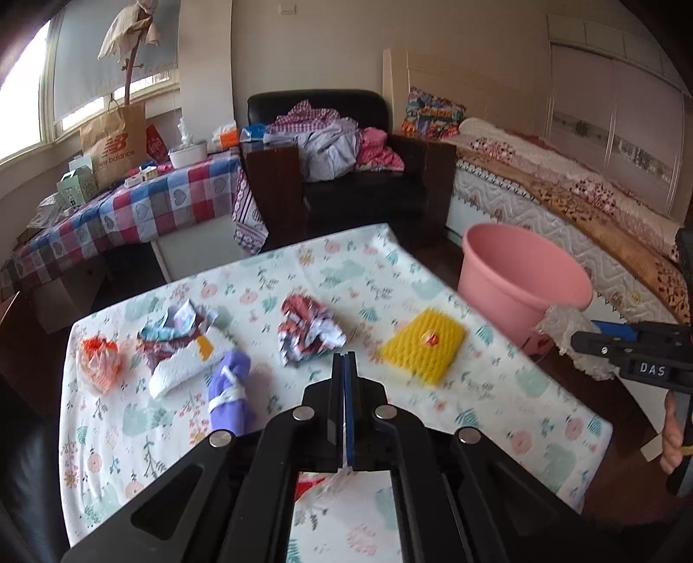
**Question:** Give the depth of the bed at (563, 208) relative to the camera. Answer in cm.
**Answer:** I'd estimate 67.0 cm.

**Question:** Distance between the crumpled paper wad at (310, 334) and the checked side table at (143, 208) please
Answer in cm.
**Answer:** Somewhere around 85.5 cm.

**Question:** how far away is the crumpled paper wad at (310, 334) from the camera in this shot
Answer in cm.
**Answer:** 23.4 cm, roughly.

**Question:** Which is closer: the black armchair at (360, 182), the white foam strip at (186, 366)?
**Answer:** The white foam strip is nearer the lens.

